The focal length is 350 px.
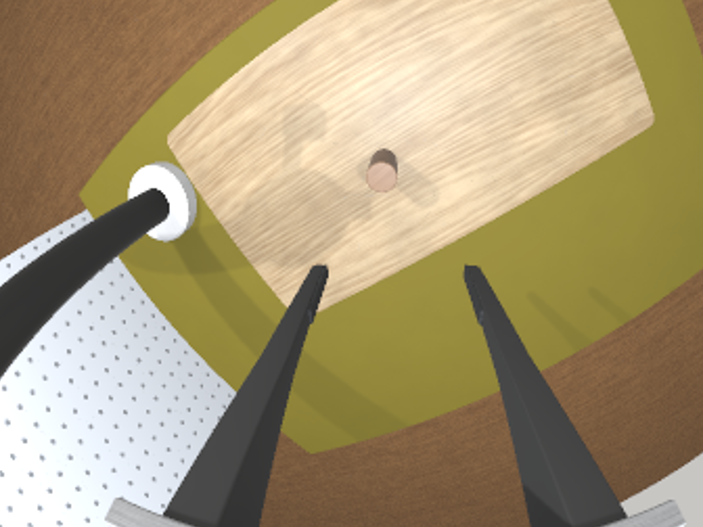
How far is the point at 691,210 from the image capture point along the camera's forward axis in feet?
0.991

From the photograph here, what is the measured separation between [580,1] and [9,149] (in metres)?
2.499

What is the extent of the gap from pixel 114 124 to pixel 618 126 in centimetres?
163.2

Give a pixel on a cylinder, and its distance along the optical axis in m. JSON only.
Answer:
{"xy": [381, 170], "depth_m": 0.267}

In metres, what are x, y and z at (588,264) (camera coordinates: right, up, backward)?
(0.280, -0.009, -0.355)

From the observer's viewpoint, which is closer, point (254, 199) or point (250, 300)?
point (254, 199)

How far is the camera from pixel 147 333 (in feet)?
1.836

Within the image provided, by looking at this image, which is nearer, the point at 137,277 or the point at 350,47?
the point at 350,47

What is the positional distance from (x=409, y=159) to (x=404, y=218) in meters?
0.061

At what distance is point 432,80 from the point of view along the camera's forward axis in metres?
0.286

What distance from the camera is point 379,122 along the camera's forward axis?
0.311 meters

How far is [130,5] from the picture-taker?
944 millimetres

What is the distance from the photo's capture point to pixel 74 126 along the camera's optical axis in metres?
1.203

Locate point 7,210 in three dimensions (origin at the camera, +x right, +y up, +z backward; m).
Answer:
(-2.215, 0.226, -1.495)

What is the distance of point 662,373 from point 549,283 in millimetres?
2123

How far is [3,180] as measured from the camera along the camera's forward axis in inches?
55.28

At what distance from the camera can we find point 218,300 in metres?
0.433

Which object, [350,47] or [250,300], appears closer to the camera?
[350,47]
